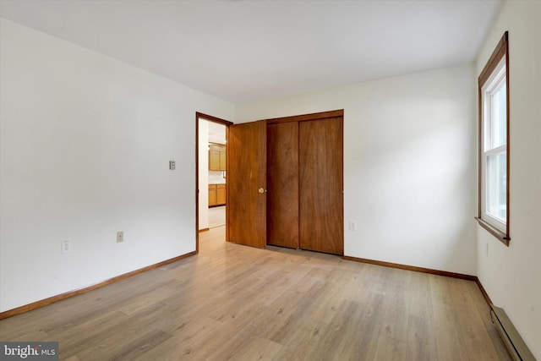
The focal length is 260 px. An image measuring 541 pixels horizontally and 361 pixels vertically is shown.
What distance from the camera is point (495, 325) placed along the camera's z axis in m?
1.86

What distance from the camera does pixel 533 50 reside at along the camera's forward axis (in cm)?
137

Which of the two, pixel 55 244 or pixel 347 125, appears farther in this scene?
pixel 347 125

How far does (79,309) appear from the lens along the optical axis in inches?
84.9

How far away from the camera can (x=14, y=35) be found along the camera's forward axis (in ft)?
6.70

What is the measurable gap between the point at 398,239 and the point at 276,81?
8.05 ft

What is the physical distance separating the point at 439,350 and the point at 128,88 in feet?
11.6

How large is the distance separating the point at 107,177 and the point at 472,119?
12.6ft

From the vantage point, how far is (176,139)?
11.0 feet

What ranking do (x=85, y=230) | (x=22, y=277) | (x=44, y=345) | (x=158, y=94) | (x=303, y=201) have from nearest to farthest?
(x=44, y=345) < (x=22, y=277) < (x=85, y=230) < (x=158, y=94) < (x=303, y=201)

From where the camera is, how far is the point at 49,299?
2232 mm

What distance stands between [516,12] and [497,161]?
4.00 ft

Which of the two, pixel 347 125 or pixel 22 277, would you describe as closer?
pixel 22 277

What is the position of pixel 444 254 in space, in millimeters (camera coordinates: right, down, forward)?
(1919, 812, 2861)

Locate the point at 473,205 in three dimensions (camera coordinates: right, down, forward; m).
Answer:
(2.14, 0.26, 2.73)

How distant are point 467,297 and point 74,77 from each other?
4.11m

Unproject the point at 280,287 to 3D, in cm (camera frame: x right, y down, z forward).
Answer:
(10, 106, 256)

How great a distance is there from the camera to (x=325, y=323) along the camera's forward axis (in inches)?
76.4

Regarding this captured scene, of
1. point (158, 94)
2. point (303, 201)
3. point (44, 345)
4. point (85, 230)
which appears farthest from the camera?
point (303, 201)

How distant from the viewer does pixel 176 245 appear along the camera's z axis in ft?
11.1

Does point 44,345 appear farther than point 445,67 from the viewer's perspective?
No

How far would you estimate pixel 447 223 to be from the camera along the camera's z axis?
2.85 metres

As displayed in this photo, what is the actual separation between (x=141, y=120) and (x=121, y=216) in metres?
1.09
